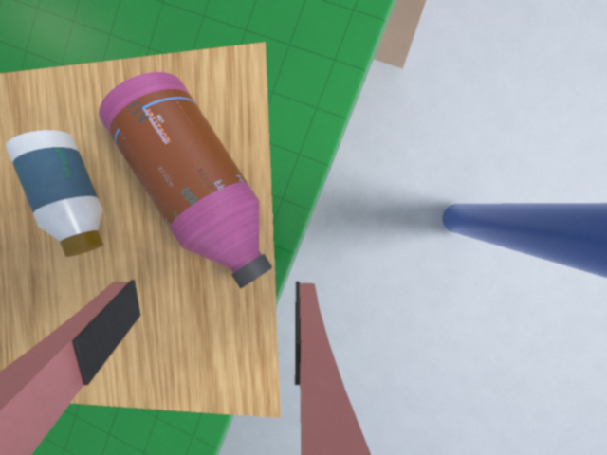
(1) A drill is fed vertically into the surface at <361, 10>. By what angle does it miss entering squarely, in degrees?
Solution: 0
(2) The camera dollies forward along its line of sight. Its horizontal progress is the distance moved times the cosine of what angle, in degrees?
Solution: 80
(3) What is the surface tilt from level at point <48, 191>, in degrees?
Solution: 23
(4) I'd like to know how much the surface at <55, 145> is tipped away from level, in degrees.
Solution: 63
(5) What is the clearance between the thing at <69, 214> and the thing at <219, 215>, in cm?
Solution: 5.1
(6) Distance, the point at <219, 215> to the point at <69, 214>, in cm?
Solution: 14.3
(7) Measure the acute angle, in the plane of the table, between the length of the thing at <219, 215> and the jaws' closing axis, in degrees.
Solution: 55
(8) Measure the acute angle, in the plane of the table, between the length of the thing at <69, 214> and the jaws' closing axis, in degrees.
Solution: 67
